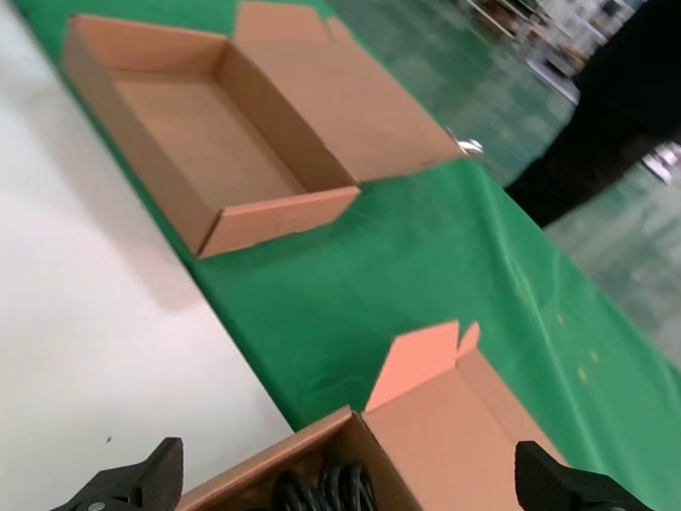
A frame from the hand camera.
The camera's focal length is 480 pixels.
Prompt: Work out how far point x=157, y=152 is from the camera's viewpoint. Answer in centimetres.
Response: The depth is 37cm.

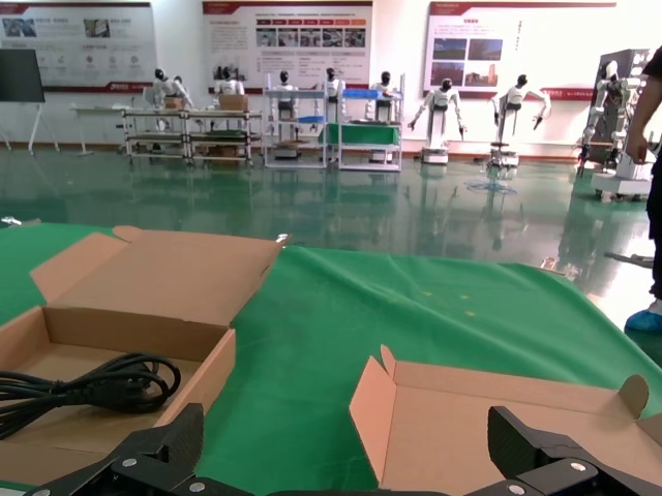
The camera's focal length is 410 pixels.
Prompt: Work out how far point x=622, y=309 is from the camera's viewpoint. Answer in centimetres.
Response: The depth is 190cm.

